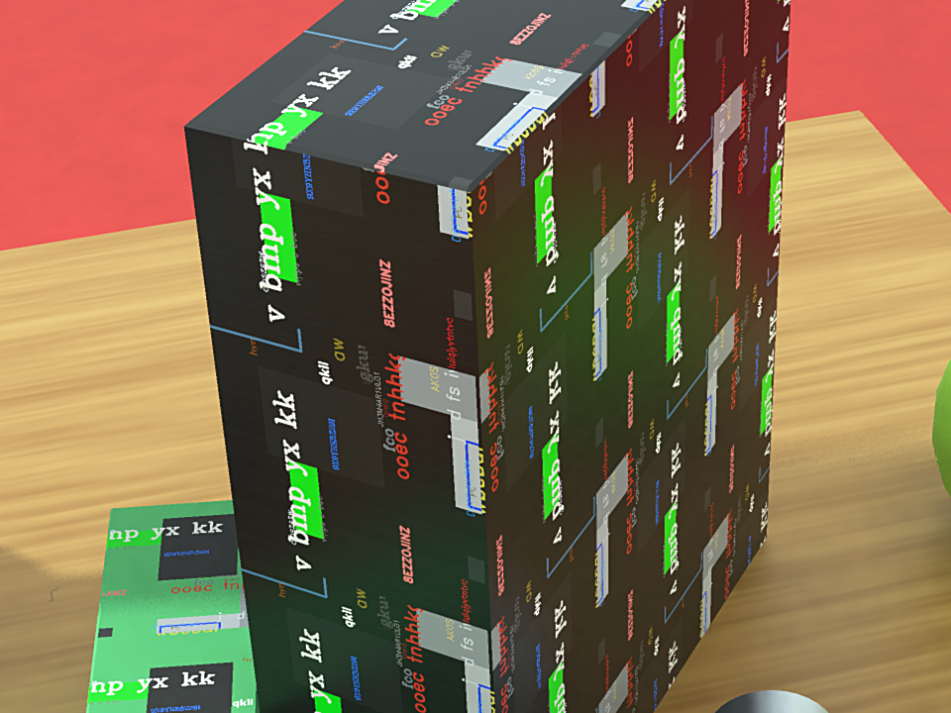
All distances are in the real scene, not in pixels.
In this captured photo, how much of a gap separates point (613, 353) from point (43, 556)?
0.23m

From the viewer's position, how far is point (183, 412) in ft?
2.27

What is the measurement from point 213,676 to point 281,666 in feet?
0.10

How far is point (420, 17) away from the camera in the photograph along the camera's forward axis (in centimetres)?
45.7

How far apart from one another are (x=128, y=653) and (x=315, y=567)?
79 millimetres

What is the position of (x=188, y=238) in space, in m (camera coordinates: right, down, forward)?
(-0.102, -0.042, 0.781)

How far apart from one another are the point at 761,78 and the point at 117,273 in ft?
1.00

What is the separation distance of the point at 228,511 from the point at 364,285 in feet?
0.55

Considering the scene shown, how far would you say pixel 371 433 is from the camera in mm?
444

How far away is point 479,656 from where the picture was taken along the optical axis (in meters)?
0.46

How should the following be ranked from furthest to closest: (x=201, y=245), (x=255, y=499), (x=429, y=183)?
1. (x=255, y=499)
2. (x=201, y=245)
3. (x=429, y=183)

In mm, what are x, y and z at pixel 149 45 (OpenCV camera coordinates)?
(-371, -354, 2501)

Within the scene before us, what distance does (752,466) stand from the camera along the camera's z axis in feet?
1.97

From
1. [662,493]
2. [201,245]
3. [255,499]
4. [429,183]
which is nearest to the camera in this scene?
[429,183]

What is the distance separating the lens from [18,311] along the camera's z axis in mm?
746

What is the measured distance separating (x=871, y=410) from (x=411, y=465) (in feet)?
0.89

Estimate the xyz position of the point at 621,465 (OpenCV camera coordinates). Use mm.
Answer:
(34, 25, 506)

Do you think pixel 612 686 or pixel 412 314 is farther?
pixel 612 686

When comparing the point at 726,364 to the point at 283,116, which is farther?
the point at 726,364

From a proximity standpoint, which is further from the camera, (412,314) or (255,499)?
(255,499)

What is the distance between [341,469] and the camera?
1.489ft

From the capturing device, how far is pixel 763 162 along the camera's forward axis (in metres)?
0.55

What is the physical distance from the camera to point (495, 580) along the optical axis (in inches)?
17.86
